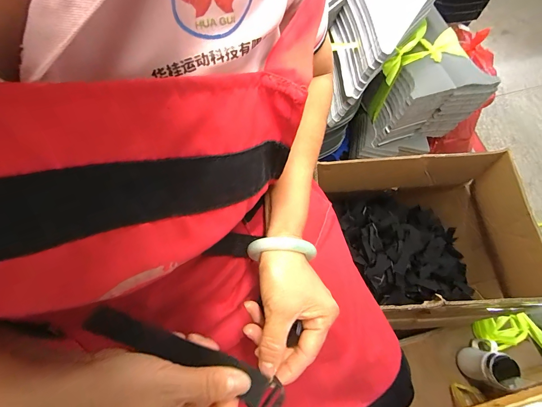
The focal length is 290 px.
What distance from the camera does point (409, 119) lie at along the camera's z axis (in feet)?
2.400

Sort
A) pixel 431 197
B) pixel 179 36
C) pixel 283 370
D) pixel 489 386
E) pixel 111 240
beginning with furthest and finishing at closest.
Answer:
pixel 431 197 > pixel 489 386 > pixel 283 370 > pixel 111 240 > pixel 179 36

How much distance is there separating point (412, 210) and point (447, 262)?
193mm

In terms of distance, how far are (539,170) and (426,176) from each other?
0.865m

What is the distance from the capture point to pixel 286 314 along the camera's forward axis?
0.246 metres

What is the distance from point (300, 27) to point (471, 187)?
0.817 metres

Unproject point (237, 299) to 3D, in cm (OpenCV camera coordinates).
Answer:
(-3.9, 11.3, 33.6)

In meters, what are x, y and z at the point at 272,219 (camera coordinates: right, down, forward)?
(0.001, 0.016, 0.288)

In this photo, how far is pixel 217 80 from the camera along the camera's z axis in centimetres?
17.2

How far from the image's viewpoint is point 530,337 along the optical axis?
81.0 centimetres

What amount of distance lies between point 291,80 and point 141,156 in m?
0.112

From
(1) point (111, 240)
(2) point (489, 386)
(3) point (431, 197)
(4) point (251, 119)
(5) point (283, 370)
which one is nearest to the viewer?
(1) point (111, 240)

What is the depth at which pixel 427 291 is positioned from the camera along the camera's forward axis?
76.3 centimetres

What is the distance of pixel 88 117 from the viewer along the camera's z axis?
5.72 inches

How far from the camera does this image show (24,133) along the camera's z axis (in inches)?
5.28

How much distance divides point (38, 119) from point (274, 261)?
0.196 meters

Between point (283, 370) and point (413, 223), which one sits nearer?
point (283, 370)

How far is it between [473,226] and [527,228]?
206 millimetres

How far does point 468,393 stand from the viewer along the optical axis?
2.481 feet

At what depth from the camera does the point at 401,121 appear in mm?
731

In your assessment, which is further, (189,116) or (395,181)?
(395,181)

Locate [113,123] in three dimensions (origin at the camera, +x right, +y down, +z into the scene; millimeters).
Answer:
(-84, -43, 153)
